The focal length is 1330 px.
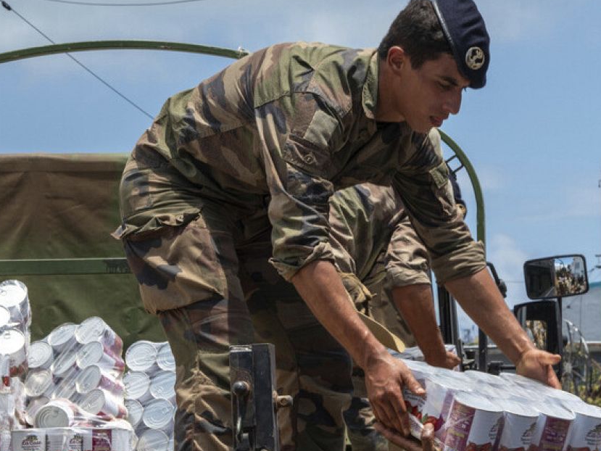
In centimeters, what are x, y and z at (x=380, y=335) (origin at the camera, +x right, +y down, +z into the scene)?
(22, 31, 371)

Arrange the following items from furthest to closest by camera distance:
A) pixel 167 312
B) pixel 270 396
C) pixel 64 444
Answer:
pixel 64 444 → pixel 167 312 → pixel 270 396

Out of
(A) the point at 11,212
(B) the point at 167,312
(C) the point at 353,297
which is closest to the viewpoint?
(B) the point at 167,312

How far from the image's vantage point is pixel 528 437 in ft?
10.7

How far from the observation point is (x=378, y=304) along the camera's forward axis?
21.3 feet

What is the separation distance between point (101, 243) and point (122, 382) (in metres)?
1.66

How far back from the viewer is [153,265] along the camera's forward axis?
12.9ft

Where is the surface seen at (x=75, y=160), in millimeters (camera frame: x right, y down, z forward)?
(-1355, -391, 8078)

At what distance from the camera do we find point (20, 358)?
6.18 m

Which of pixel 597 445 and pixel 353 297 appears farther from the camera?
pixel 353 297

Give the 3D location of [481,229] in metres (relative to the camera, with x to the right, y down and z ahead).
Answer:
(1.03, 0.02, 7.62)

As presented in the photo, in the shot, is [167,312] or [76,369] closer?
[167,312]

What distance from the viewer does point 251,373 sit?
124 inches

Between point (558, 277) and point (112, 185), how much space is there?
10.0 feet

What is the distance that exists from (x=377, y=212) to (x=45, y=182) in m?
2.89

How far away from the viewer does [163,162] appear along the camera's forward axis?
4.07m

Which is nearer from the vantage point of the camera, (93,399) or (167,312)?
(167,312)

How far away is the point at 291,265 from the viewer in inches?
140

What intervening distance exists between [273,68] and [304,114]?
24cm

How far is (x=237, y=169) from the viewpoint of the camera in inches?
156

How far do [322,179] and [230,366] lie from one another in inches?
26.9

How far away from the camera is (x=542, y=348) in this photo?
20.2 ft

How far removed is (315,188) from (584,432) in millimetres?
962
